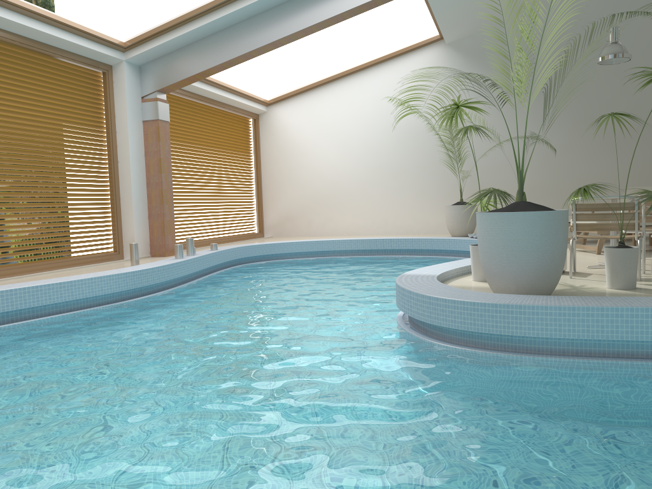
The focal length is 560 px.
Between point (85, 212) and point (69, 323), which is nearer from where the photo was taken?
point (69, 323)

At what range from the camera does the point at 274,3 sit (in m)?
8.12

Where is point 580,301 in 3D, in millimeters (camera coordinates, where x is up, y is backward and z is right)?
(-358, -3548, 1598)

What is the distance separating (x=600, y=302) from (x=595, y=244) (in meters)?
5.56

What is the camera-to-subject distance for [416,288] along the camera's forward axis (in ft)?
14.2

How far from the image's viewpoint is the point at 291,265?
9.52 meters

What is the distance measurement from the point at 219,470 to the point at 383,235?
11.1m

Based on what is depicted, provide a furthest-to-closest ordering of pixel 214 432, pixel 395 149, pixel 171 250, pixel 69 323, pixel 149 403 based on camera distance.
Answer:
pixel 395 149 → pixel 171 250 → pixel 69 323 → pixel 149 403 → pixel 214 432

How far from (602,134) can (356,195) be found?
529 cm

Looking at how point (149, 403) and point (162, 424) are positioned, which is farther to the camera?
point (149, 403)

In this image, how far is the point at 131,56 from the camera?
859 cm

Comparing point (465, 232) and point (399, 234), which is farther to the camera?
point (399, 234)

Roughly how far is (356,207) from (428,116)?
2604mm

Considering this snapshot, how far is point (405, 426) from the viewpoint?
8.26 ft

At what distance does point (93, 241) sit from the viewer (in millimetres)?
8668

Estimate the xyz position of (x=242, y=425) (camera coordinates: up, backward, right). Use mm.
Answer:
(-834, -2601, -383)

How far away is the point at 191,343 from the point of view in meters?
4.24

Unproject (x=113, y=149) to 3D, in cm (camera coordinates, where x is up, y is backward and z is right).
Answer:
(146, -872, -328)

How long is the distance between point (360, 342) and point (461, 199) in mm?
8036

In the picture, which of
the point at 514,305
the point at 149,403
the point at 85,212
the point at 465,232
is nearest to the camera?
the point at 149,403

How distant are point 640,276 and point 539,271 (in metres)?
1.45

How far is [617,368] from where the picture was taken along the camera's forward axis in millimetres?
3245

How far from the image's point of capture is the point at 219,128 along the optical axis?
489 inches
